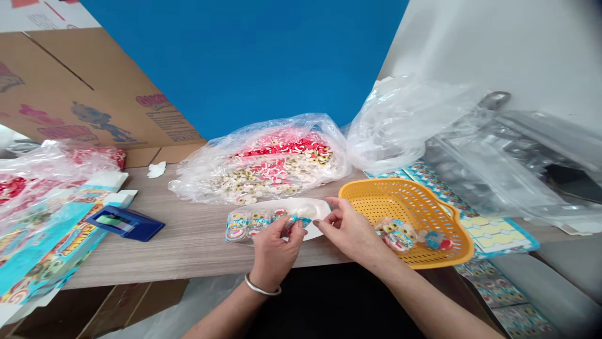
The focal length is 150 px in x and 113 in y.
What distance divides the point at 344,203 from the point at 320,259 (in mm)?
222

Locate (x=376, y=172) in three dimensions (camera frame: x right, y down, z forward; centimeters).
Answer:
(26.9, 1.6, 49.5)

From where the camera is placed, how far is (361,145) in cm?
35.6

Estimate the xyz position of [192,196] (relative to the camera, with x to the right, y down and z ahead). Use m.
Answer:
(-0.306, 0.107, 0.431)

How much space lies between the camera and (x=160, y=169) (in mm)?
559

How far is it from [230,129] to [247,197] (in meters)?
0.296

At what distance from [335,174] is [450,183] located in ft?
1.207

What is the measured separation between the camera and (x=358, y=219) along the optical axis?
227 mm

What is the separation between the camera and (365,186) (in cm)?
41.7

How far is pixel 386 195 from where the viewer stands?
0.440 m

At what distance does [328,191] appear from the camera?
47.0 cm

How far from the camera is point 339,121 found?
48.5cm

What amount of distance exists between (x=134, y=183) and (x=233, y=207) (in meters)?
0.433

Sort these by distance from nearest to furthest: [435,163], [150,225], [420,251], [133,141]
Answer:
[420,251] → [150,225] → [435,163] → [133,141]

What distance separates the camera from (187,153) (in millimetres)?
635

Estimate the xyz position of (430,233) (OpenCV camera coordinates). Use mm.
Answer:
(308, 198, 337)

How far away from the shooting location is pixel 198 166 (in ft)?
1.576

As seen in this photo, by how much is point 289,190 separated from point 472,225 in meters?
0.504

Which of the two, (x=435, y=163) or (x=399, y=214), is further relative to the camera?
(x=435, y=163)

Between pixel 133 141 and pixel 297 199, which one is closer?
pixel 297 199

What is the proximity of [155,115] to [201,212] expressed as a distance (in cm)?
48.3

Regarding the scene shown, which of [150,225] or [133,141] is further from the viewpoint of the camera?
[133,141]

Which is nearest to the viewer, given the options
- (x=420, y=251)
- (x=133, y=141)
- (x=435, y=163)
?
(x=420, y=251)
